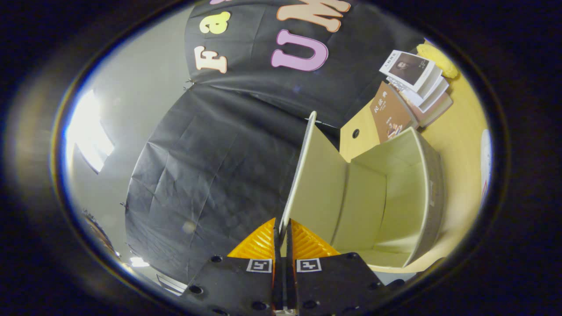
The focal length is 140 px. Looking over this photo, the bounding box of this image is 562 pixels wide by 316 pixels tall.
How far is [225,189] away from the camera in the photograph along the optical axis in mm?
765

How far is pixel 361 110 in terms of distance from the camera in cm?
67.8

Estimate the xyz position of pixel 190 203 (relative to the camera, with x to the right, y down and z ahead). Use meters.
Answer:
(-0.564, 0.276, 0.700)

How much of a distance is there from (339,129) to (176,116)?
1298mm

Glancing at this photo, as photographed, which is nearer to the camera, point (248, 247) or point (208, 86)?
point (248, 247)

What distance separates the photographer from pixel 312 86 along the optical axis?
0.767 m

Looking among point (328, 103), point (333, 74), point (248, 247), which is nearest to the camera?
point (248, 247)

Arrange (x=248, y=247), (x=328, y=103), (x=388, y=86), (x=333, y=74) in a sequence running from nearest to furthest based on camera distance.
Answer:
(x=248, y=247), (x=388, y=86), (x=333, y=74), (x=328, y=103)

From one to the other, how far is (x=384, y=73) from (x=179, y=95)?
1.529 m

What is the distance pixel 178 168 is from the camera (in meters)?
0.749

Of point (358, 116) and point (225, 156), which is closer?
point (358, 116)

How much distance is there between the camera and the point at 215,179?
77.2cm

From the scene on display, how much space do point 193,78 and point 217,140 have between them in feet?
2.744

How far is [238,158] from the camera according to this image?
83.3 centimetres

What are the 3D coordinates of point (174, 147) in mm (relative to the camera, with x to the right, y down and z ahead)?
(-770, -132, 785)

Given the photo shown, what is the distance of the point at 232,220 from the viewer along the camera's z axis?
28.14 inches

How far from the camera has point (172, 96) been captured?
2.987 feet

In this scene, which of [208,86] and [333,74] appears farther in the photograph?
[208,86]

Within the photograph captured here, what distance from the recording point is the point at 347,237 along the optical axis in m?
0.244

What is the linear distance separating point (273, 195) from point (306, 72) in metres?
0.865

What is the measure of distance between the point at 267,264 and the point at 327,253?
4.3 centimetres

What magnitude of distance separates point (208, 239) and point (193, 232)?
10.7 cm

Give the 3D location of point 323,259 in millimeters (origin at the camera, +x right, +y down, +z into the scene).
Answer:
(23, 65, 65)
